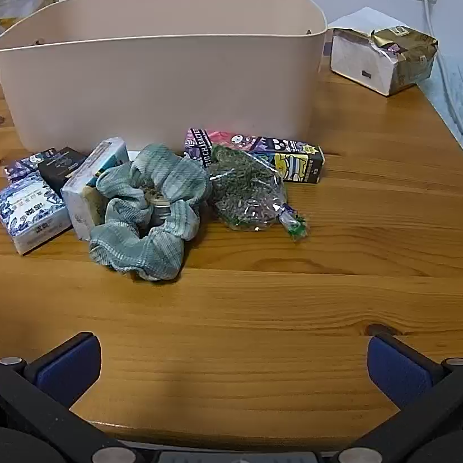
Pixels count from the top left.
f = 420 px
[request] Poking the blue-and-white patterned box seen at (33, 214) so it moves toward the image's vertical centre line: left or right side?
[reply] left
[request] Could the gripper sweep through the whole right half of the photo and hit the part of the beige plastic bin seen at (142, 67)?
[reply] no
[request] Would the blue-and-white patterned box seen at (33, 214) be right of centre in a horizontally flipped copy of this image?
[reply] yes
[request] Is the green checked scrunchie lost if only the right half of the frame is kept?
[reply] yes
